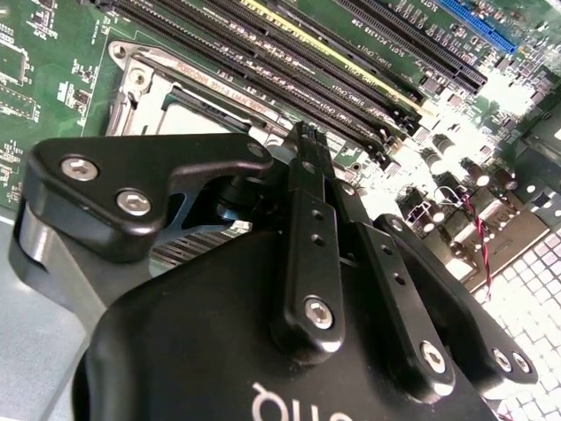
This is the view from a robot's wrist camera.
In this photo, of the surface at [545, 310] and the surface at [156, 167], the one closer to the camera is the surface at [156, 167].
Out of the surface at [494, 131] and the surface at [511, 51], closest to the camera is the surface at [511, 51].
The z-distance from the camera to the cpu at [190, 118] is 6.6in.
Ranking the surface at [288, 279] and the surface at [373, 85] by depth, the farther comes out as the surface at [373, 85].
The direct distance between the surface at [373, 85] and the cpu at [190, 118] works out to 3.4in.
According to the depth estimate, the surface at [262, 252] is 3.4in from the camera.
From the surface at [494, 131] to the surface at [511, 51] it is 1.6in.
